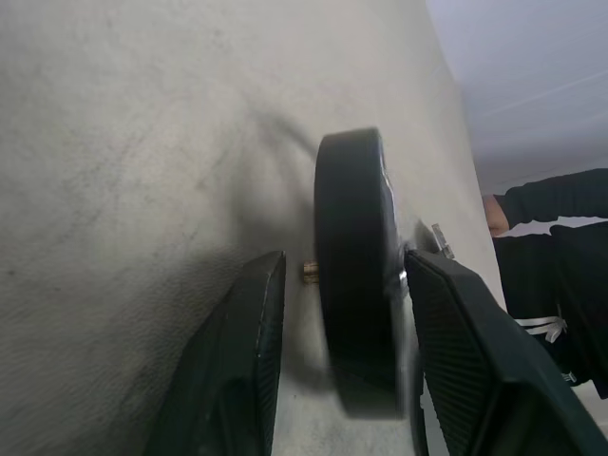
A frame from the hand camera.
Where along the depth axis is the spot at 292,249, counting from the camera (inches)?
about 4.6 inches
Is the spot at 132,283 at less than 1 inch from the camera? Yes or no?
no
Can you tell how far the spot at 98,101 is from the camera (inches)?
about 3.0 inches
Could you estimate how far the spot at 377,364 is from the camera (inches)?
about 3.6 inches
